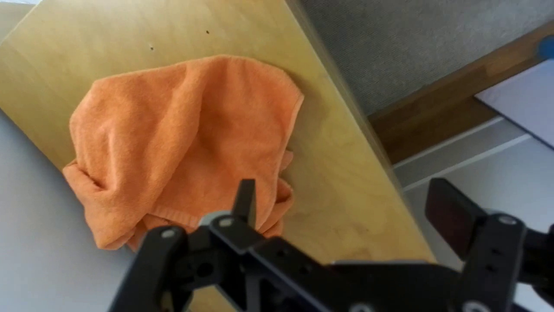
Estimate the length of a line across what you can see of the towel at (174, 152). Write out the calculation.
Real size: about 29.4 cm
Endpoints: (69, 164), (287, 141)
Apparent size = sqrt((287 - 69)^2 + (164 - 141)^2) = 219 px
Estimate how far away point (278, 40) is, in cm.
42.4
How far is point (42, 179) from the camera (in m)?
0.550
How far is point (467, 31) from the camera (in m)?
1.044
